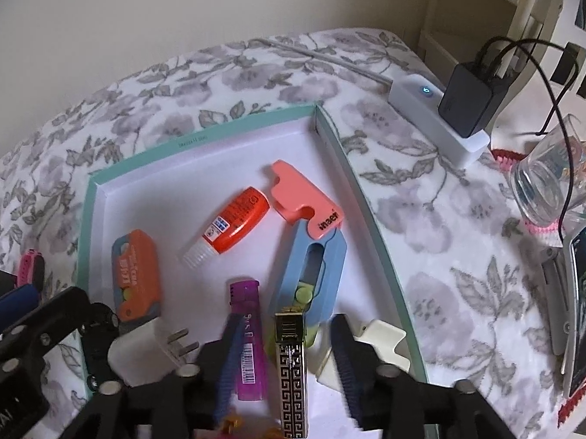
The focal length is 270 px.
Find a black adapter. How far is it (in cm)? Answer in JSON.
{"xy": [466, 96], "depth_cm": 15.8}
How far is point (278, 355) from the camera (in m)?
0.136
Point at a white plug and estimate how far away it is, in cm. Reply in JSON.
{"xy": [146, 350], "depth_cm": 13.8}
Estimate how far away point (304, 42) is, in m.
0.308
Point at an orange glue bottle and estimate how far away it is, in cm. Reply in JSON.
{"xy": [232, 220], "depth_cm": 18.3}
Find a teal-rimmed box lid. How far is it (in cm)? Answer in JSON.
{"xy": [202, 135], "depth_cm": 21.3}
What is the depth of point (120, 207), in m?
0.222
